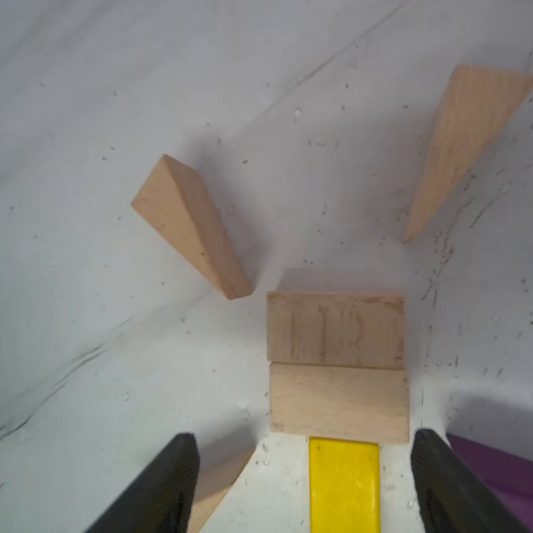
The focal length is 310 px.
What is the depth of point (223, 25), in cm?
16.7
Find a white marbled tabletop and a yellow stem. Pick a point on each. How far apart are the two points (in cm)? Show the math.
White marbled tabletop: at (54, 145), depth ≈ 18.9 cm
Yellow stem: at (343, 494), depth ≈ 14.2 cm
Offset across the image ≈ 23.7 cm
Depth offset = 18.9 − 14.2 = 4.7 cm
Total distance = √(offset across the image² + depth offset²) = √(23.7² + 4.7²) = 24.2 cm
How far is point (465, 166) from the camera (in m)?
0.117
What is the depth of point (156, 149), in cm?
17.5
